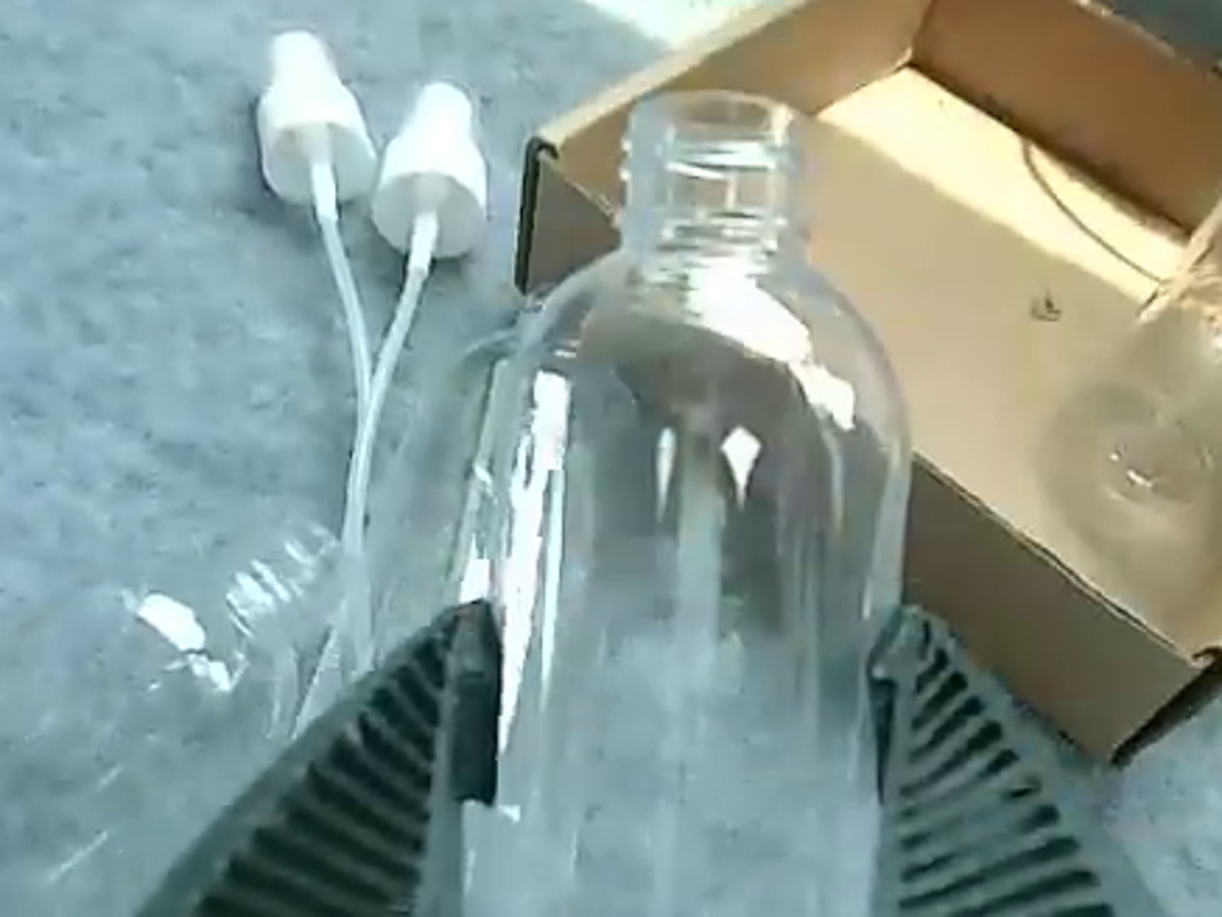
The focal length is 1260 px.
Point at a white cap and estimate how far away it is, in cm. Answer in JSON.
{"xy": [303, 102], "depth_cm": 26.4}
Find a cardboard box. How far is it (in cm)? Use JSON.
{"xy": [1019, 152], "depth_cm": 33.1}
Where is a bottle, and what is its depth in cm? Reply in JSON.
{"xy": [703, 451], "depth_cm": 12.3}
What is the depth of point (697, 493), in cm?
12.3
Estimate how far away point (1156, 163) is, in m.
0.320
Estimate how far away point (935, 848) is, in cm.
9.5
